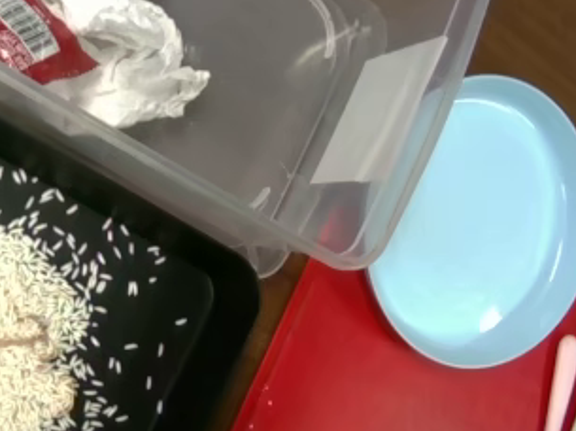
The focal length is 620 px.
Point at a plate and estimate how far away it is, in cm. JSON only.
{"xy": [480, 267], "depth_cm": 41.3}
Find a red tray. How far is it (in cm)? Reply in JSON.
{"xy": [371, 430], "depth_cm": 38.7}
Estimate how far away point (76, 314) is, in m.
0.314
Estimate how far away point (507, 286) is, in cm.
41.9
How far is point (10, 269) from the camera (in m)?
0.301
